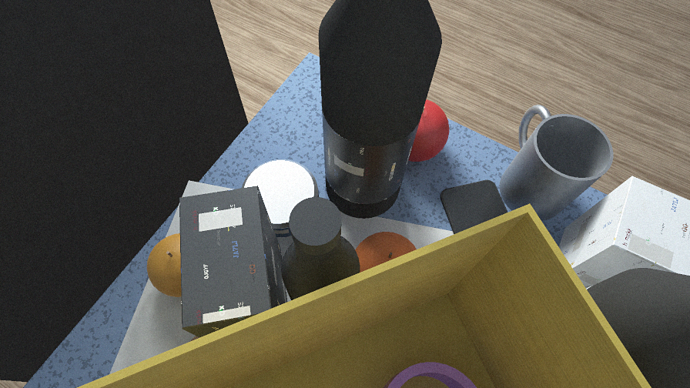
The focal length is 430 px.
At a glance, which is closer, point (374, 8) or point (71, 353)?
point (374, 8)

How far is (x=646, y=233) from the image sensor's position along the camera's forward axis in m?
0.360

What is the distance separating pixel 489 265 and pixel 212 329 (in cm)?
21.4

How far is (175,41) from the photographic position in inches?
25.06

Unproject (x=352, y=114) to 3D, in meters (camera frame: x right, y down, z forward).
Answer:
(0.006, -0.060, 0.327)

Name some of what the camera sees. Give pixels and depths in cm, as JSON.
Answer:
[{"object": "bottle", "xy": [316, 249], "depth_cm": 24.6}, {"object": "mug", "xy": [564, 152], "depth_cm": 49.1}, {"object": "box", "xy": [630, 233], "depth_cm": 36.0}]

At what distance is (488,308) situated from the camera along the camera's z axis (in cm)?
36.9

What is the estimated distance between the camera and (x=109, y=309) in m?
0.450

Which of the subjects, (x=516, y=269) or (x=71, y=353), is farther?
(x=71, y=353)

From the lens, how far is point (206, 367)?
0.283 m

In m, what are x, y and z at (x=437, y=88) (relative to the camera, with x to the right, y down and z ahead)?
(0.285, -0.326, 1.347)

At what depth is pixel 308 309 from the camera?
255mm

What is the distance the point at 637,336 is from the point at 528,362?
10.2 centimetres

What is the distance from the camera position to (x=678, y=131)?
50.91 inches

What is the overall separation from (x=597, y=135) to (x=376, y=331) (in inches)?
11.83

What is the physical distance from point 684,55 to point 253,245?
5.549 ft

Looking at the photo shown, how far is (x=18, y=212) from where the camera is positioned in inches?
21.26

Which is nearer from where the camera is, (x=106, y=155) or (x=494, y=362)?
(x=494, y=362)
